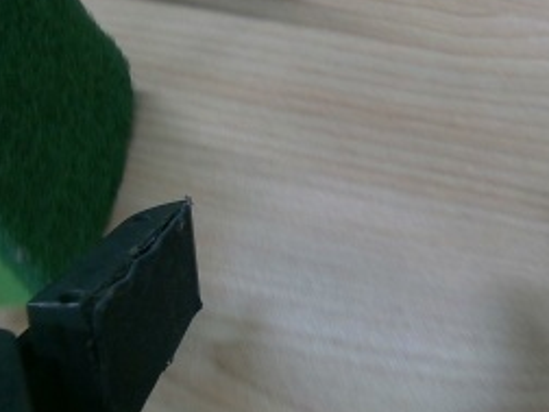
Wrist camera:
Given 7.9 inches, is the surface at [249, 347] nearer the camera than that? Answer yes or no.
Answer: Yes.
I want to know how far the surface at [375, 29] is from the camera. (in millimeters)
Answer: Approximately 156 millimeters.
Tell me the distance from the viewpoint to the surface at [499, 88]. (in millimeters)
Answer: Approximately 136 millimeters.
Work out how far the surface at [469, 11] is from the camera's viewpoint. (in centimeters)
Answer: Approximately 15.2 centimeters.
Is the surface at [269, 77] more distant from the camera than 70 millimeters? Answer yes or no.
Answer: Yes.
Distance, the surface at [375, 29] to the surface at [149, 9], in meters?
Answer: Approximately 0.083 meters.
